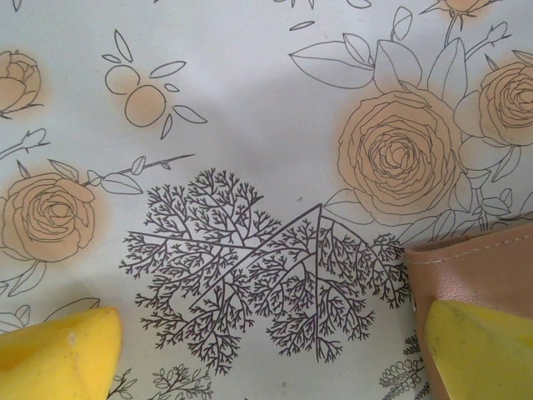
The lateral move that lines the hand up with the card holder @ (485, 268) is 6.1 cm to the right.
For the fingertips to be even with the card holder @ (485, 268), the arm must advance 0.6 cm.
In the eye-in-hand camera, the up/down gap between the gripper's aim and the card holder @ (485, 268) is 1.4 cm up.
